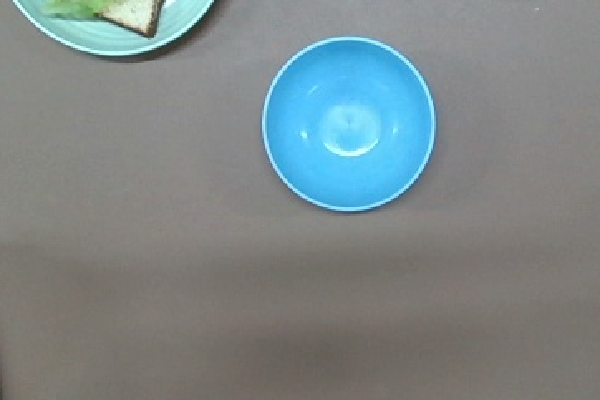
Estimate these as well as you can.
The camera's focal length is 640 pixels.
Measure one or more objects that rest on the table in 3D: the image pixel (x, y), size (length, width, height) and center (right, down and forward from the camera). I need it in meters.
blue bowl: [348, 123], [0.132, 0.132, 0.041], [0.041, -0.061, 0.532] m

